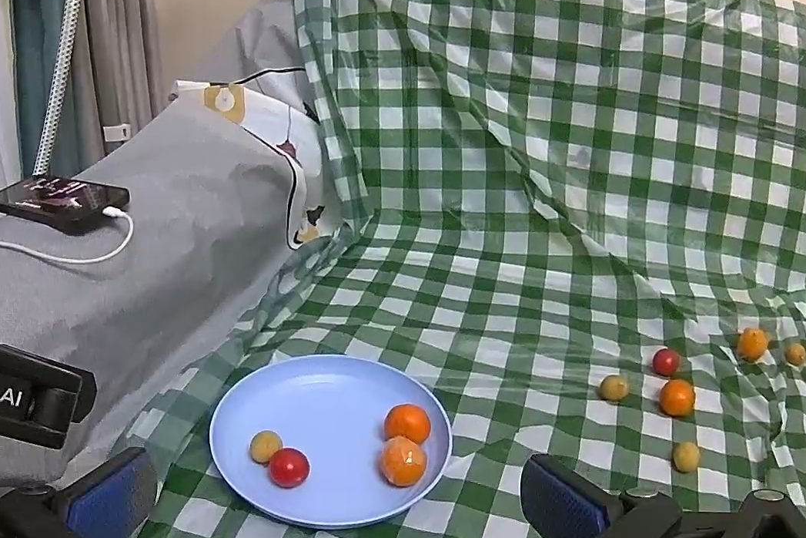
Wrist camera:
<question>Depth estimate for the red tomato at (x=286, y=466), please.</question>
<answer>around 43.0 cm</answer>
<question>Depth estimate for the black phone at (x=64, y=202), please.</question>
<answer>around 48.8 cm</answer>
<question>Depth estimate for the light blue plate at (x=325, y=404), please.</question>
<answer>around 51.5 cm</answer>
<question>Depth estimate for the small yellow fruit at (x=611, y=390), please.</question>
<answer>around 52.1 cm</answer>
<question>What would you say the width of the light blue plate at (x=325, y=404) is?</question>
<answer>around 19.6 cm</answer>
